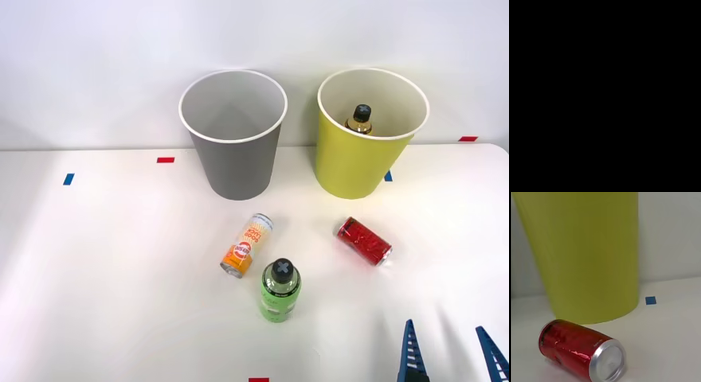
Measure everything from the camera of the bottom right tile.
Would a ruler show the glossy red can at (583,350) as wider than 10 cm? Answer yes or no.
no
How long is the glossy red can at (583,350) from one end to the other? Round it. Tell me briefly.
Best guess, 11 cm.
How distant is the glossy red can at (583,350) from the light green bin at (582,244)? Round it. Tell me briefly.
They're about 17 cm apart.
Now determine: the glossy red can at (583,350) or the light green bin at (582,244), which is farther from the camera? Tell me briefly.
I think the light green bin.
